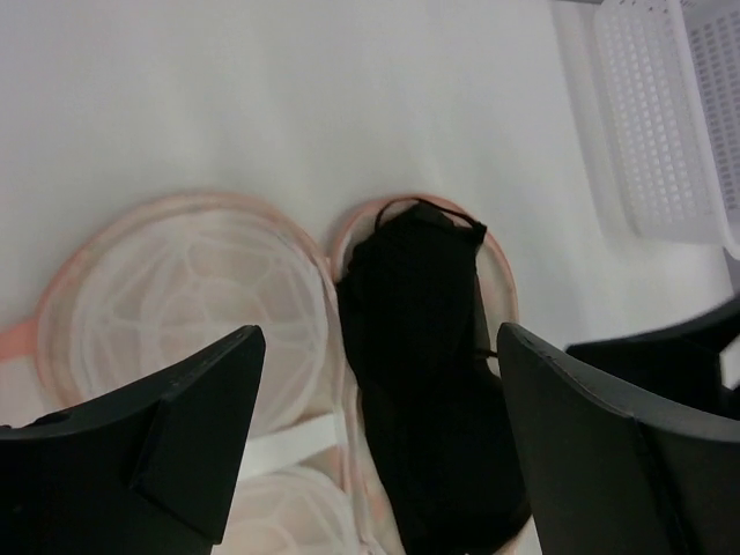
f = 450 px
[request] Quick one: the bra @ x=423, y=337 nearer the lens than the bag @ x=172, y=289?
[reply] No
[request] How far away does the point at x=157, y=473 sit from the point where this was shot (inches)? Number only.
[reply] 3.2
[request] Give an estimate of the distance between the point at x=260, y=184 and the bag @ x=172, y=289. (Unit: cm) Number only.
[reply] 9.4
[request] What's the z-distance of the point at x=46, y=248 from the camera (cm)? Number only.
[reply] 25.4
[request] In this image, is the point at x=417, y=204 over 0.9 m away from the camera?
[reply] No
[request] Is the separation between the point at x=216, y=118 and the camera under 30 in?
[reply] Yes
